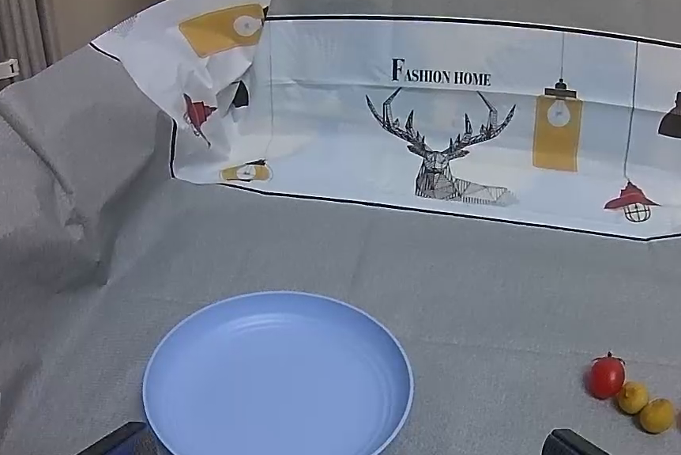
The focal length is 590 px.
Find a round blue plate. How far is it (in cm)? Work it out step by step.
Position in the image: (265, 390)
Opposite edges: (142, 391), (412, 391)
Size in the image = 412 - 142 = 270 px
Actual size ≈ 19.3 cm
Depth = focal length * actual size / size in the image = 590 * 19.3 / 270 = 42.2 cm
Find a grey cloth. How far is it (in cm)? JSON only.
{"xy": [85, 255], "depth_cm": 48.9}
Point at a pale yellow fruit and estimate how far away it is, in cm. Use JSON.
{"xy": [633, 394], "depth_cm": 41.2}
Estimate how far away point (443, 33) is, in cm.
67.8
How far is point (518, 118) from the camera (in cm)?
70.4
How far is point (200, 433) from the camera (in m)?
0.396
